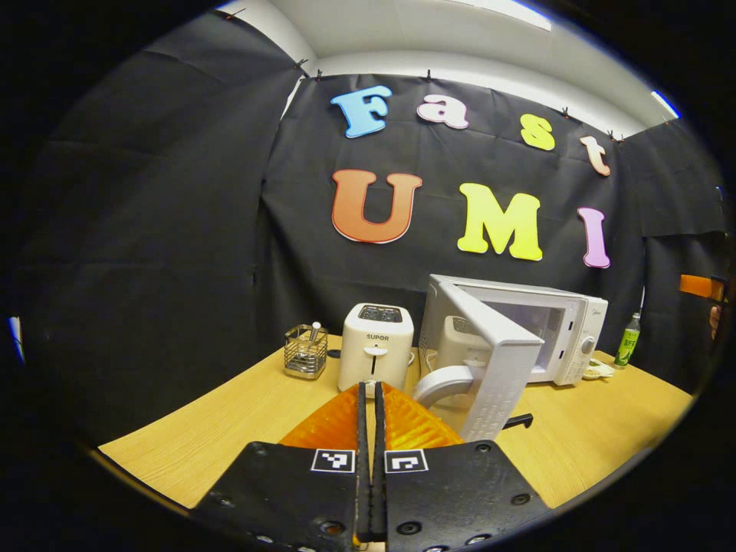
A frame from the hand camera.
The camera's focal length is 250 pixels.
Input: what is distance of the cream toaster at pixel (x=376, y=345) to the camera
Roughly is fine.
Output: 38 cm.
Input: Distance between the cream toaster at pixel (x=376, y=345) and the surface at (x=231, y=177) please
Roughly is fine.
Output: 78 cm.
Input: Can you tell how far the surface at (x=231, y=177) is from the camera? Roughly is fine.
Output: 70 cm.
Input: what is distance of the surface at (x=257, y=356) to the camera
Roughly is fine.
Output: 88 cm.
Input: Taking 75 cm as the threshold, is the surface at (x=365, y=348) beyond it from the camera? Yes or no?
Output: No.
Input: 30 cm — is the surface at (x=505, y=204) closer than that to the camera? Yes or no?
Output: No.
